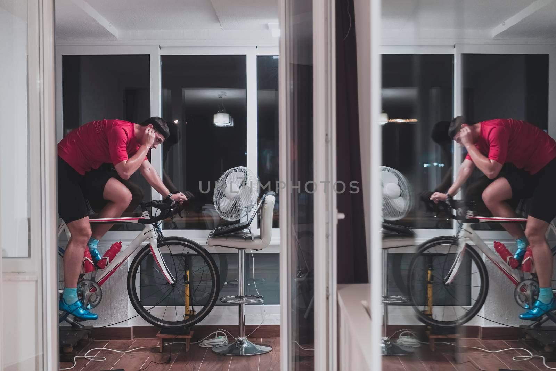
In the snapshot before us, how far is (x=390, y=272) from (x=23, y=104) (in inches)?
73.9

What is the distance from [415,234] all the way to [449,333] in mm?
224

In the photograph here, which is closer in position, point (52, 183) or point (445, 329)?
point (445, 329)

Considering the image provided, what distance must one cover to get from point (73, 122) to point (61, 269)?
4.09 ft

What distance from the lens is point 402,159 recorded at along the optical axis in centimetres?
90

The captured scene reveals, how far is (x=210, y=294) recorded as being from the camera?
3215 mm

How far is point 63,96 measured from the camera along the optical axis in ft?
10.7

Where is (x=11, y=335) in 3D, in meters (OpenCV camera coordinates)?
(-1.31, 0.74, 1.91)

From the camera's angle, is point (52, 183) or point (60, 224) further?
point (60, 224)

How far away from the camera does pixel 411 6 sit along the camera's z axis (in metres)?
0.78

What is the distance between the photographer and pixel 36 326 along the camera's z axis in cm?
192

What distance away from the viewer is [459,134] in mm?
548

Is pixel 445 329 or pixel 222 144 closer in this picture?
pixel 445 329

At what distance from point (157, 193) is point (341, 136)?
2.03 m

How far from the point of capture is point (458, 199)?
0.54 m

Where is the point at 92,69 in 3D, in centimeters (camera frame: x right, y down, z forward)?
(-158, -99, 331)

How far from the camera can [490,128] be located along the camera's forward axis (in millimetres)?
462

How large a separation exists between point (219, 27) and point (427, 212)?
3.01m

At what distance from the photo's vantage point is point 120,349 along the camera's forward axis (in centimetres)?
306

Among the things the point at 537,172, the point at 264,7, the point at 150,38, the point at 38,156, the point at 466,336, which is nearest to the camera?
the point at 537,172

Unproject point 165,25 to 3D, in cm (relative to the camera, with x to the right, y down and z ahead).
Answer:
(-92, -131, 318)

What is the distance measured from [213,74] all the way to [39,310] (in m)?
2.20

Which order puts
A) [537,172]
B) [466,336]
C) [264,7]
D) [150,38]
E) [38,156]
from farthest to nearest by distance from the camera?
[150,38] → [264,7] → [38,156] → [466,336] → [537,172]
